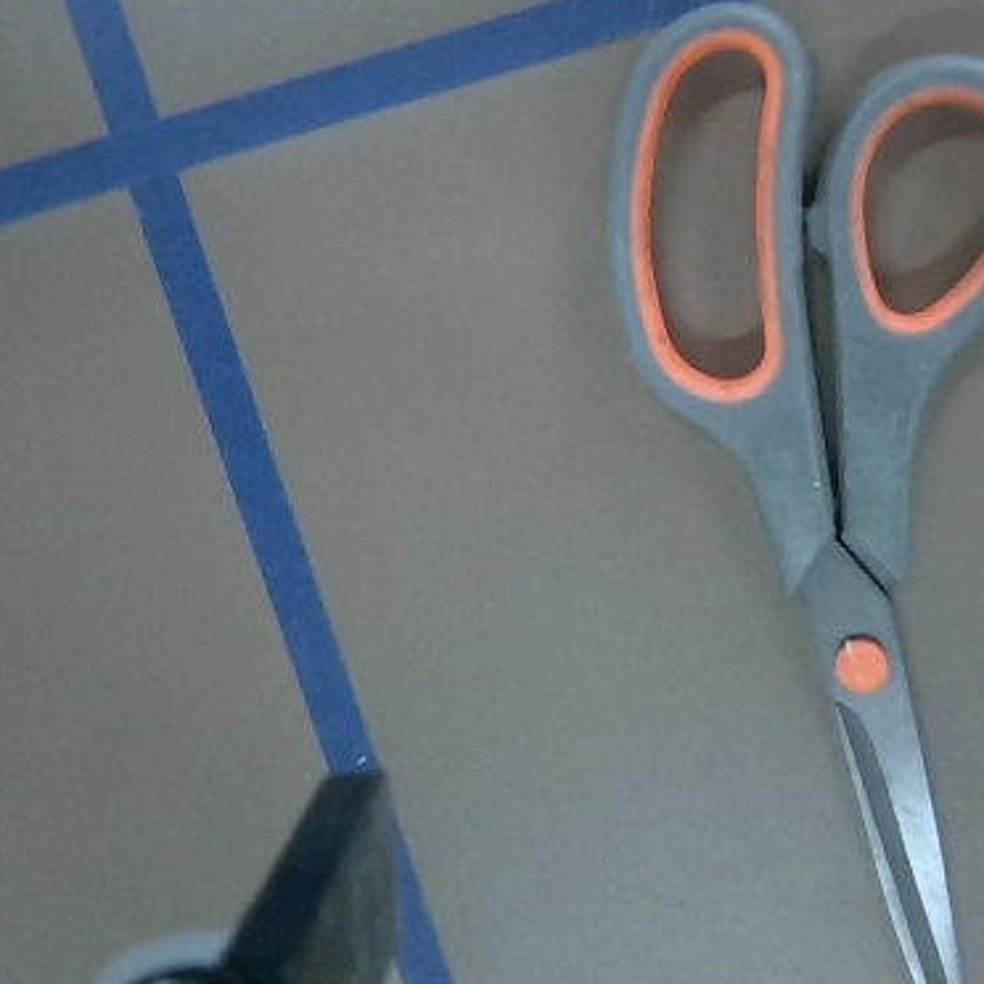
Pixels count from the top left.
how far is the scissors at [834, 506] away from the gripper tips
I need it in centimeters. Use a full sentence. The straight-line distance between the gripper tips and the scissors at [834, 506] is 7.2cm.
